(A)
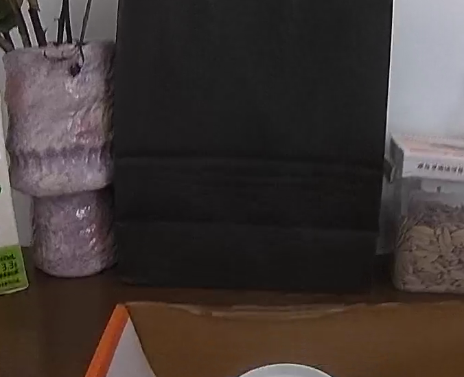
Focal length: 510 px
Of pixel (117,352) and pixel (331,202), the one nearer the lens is pixel (117,352).
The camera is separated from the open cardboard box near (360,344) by 12.5 in.
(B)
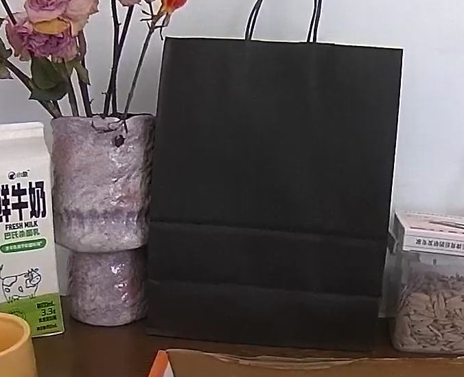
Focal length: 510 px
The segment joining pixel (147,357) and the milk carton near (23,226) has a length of 7.5 in.
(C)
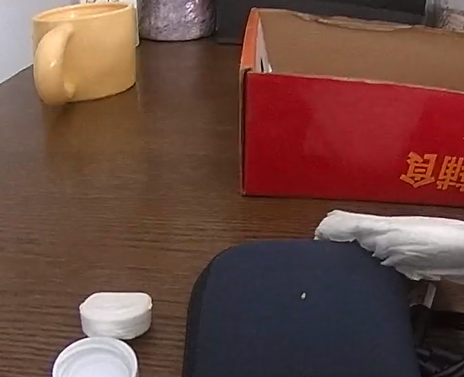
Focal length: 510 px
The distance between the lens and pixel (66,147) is 13.8 in.
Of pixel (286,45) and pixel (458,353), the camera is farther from pixel (286,45).
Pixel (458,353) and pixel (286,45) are 14.0 in apart.
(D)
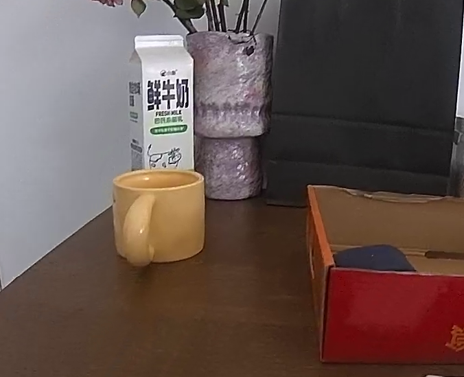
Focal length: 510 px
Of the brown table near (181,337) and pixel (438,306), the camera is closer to pixel (438,306).
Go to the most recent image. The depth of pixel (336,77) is 26.8 in.
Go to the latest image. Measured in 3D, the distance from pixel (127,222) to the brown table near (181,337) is 5.2 in.
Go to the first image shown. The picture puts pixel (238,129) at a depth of 18.5 in.
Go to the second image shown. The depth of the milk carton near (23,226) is 20.2 in.
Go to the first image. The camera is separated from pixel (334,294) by 19.1 in.
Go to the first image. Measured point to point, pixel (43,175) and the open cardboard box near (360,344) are 13.2 in apart.
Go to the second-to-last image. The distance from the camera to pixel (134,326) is 7.1 in.
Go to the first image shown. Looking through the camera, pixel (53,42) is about 18.1 in away.
